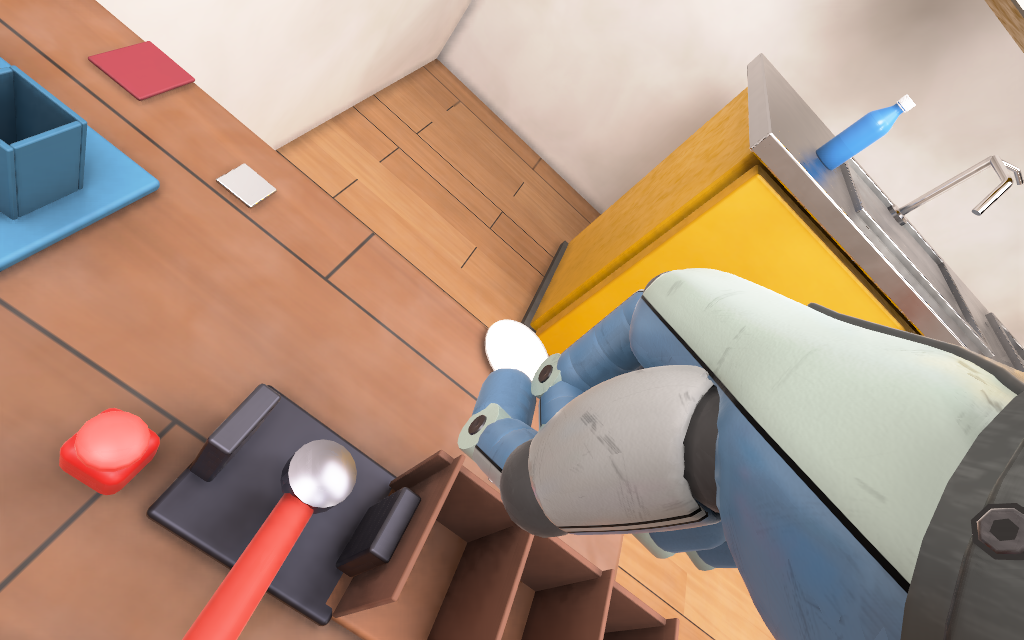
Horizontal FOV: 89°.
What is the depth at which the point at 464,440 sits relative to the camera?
0.417 ft

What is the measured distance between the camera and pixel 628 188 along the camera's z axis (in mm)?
2265

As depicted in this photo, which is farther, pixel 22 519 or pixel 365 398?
pixel 365 398

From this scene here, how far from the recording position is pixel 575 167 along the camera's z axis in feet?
7.494

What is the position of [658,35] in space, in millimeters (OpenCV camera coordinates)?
(528, -1025, 1876)

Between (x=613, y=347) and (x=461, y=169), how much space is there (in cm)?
187.9

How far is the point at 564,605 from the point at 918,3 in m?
2.117

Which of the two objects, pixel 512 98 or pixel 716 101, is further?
pixel 512 98

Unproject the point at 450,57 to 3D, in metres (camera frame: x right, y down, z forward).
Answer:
(-0.256, -1.092, 2.166)

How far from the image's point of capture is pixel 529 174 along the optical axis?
2.178 metres

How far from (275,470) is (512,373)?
19.1cm

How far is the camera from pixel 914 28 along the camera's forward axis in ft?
5.380

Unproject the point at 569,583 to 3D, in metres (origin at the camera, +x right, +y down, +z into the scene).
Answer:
(0.034, 0.155, 0.305)

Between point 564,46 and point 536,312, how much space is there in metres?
1.075

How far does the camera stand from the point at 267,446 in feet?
0.904

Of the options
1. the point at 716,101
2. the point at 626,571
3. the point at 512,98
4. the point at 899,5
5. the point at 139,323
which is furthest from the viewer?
the point at 512,98

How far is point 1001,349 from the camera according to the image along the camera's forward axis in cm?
147.1

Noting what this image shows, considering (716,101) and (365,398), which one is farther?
(716,101)

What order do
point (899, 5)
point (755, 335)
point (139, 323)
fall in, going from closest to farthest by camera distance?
point (755, 335) < point (139, 323) < point (899, 5)

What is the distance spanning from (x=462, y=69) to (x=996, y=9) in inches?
66.17

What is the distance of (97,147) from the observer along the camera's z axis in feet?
0.981

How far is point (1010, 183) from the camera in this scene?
4.058 ft

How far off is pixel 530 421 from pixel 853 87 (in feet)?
7.152
